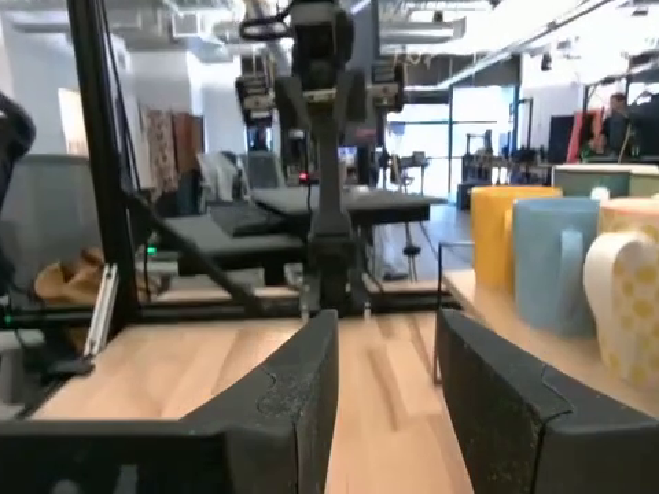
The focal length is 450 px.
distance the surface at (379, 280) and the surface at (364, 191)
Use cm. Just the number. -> 49.2
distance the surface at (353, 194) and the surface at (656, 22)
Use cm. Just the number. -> 572.0
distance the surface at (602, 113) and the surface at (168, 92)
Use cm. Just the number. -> 510.7
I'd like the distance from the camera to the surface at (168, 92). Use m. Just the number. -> 5.611
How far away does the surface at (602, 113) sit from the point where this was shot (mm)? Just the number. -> 4818
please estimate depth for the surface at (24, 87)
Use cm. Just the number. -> 466.8
